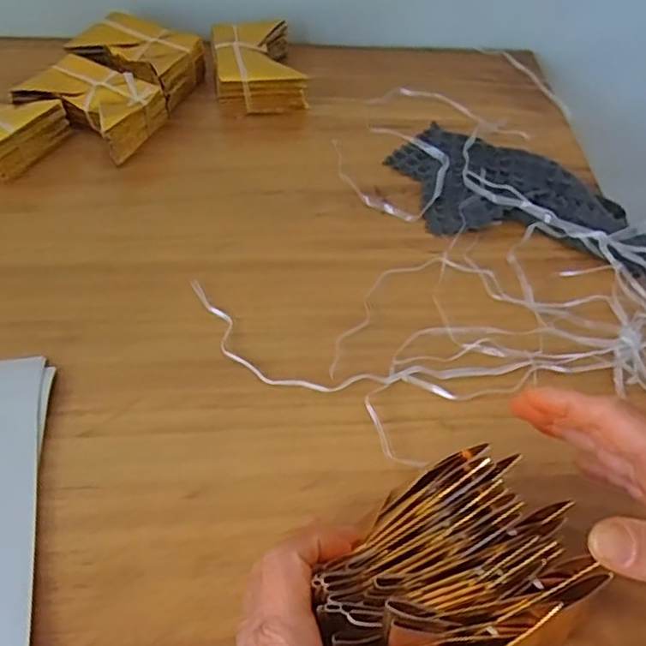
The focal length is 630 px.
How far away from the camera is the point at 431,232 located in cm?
50.0

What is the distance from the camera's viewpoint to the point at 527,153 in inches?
21.23

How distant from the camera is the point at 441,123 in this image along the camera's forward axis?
22.76 inches

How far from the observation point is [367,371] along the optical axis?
1.370ft

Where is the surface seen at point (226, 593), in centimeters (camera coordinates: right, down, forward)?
(-5.1, 14.3, 33.2)

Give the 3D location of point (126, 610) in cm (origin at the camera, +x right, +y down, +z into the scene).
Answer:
(-10.2, 14.9, 32.7)

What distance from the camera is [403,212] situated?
0.51 m

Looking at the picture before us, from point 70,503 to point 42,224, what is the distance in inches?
9.20

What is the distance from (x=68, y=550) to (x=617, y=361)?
358 mm

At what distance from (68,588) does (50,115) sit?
14.79 inches

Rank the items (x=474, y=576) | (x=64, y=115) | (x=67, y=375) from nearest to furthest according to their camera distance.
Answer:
(x=474, y=576)
(x=67, y=375)
(x=64, y=115)

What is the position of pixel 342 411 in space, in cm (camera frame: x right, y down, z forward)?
(1.2, 5.6, 39.9)

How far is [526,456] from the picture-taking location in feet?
1.28

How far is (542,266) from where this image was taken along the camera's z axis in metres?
0.49

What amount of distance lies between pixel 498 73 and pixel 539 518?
19.10 inches

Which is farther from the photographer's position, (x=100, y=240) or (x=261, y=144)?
(x=261, y=144)

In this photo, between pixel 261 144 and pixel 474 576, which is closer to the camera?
pixel 474 576

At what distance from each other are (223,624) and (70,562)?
0.09 metres

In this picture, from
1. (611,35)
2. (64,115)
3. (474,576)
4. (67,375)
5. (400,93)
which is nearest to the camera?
(474,576)

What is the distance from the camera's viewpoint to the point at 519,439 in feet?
1.30

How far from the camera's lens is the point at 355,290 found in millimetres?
461

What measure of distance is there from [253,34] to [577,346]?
1.368 ft

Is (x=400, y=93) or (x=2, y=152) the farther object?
(x=400, y=93)
